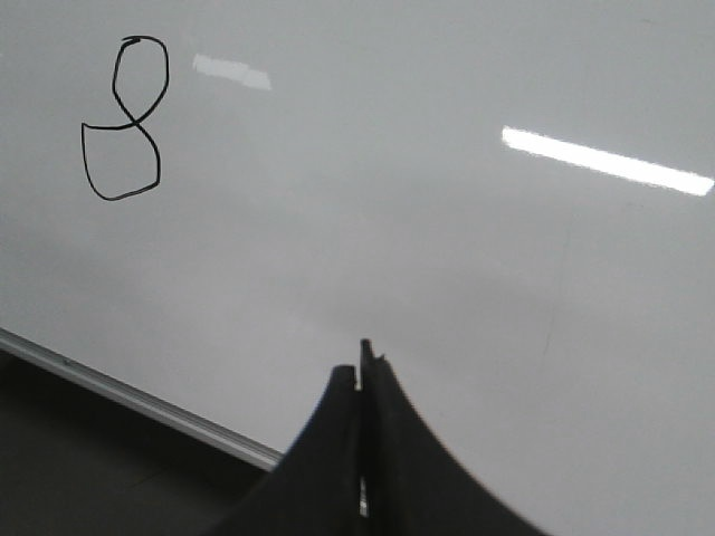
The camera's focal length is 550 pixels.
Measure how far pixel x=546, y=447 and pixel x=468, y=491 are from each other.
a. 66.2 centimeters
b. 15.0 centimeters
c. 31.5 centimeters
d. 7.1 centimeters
c. 31.5 centimeters

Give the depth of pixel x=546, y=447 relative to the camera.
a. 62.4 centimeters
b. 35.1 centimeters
b. 35.1 centimeters

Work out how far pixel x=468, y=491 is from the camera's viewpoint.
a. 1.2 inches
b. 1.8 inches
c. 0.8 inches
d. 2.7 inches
d. 2.7 inches

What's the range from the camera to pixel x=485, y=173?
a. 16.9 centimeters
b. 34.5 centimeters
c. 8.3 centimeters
b. 34.5 centimeters

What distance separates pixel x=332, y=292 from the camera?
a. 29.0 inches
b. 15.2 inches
b. 15.2 inches

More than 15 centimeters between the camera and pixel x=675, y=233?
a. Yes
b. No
a. Yes

